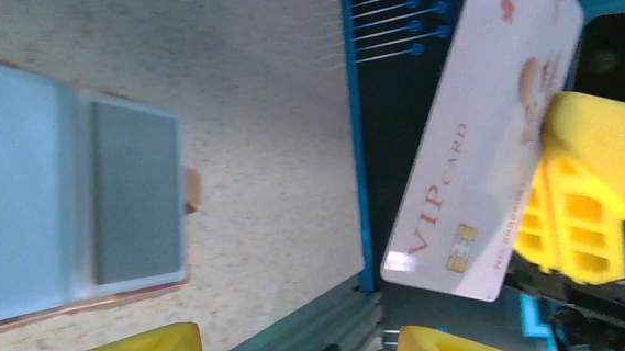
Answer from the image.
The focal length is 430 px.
**Question:** Point to the thin white VIP card. If it isn't there, say missing.
**Answer:** column 484, row 138

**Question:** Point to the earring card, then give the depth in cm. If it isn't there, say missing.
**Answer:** missing

